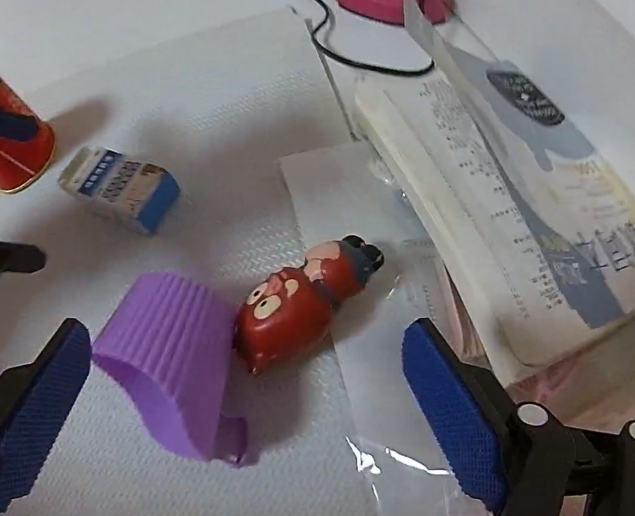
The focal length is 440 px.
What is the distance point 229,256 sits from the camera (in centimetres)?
25.0

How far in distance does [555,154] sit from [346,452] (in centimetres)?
19.7

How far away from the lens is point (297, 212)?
0.256 m

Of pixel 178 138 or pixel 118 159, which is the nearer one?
pixel 118 159

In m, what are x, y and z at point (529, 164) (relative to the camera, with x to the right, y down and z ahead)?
(0.117, -0.046, 0.214)

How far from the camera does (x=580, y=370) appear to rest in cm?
18.6

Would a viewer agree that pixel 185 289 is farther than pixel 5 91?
No

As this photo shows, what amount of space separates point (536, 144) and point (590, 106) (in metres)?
0.059

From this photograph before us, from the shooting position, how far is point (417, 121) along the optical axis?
0.810 feet

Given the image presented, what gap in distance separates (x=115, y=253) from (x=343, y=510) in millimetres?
203

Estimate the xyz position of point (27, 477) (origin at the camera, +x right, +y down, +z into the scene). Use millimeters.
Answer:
(-57, 49, 68)

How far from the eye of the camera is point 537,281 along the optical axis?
0.598 ft

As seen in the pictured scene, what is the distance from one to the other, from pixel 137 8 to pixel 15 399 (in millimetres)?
456

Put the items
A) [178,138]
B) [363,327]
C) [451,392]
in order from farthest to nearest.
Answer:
[178,138] > [363,327] > [451,392]

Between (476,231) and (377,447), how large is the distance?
0.370ft

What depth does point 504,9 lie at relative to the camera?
27.0 cm

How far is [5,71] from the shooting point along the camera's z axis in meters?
0.370

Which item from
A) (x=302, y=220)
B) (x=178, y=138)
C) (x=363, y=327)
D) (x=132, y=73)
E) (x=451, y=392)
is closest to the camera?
(x=451, y=392)

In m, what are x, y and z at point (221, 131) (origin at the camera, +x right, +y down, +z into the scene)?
(-0.066, -0.089, 0.292)

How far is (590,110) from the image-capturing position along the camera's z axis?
0.231 m

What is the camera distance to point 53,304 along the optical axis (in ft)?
0.793

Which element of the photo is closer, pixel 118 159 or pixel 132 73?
pixel 118 159

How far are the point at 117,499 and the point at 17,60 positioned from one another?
47.1 centimetres
